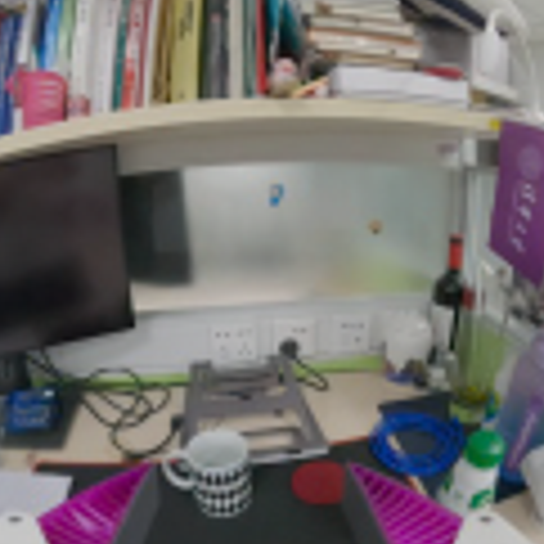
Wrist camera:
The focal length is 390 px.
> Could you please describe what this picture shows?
It shows a cluttered desk with a monitor, a patterned mug, a grey stand and a coil of blue cable beneath a shelf of books, with the gripper's pink fingers at the bottom edge.
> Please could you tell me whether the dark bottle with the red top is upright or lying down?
Upright
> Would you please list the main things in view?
Monitor, books, mug, grey stand, blue cable, bottles, wall sockets, red disc
> Find the depth of pixel (204, 487). Tell me briefly.
Around 16.9 inches.
